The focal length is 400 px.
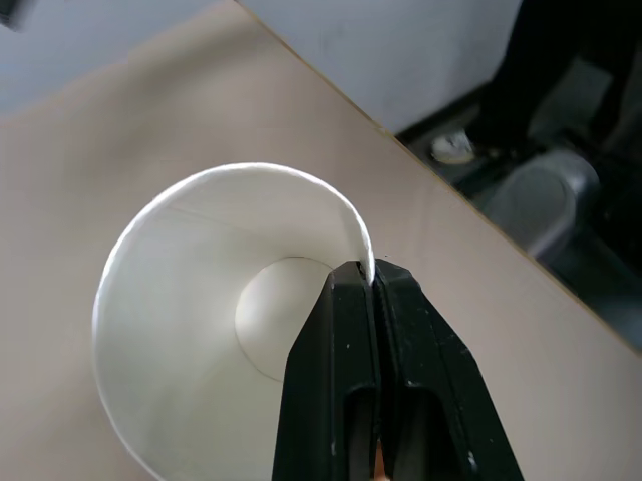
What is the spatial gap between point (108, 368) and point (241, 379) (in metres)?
0.056

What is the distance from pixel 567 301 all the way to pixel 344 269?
8.97 inches

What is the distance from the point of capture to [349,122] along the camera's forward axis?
1.194 feet

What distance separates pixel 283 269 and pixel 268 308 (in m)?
0.016

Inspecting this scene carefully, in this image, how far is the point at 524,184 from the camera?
42.7 cm

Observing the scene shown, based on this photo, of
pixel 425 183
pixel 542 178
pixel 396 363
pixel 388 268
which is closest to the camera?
pixel 396 363

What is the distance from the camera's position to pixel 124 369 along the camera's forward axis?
0.090m

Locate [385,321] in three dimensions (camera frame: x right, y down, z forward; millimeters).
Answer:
(11, 14, 69)

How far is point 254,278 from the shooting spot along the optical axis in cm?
15.2

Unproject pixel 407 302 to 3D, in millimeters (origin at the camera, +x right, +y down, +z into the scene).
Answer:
(16, 11, 72)

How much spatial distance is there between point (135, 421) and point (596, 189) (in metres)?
0.453

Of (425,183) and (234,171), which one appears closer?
(234,171)

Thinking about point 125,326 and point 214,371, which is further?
point 214,371

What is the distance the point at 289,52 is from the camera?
435mm

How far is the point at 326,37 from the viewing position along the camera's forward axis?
2.685ft

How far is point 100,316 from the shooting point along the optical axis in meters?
0.088

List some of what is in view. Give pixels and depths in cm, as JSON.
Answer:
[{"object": "cup", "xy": [202, 301], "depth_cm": 13.0}]

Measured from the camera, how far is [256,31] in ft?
1.539
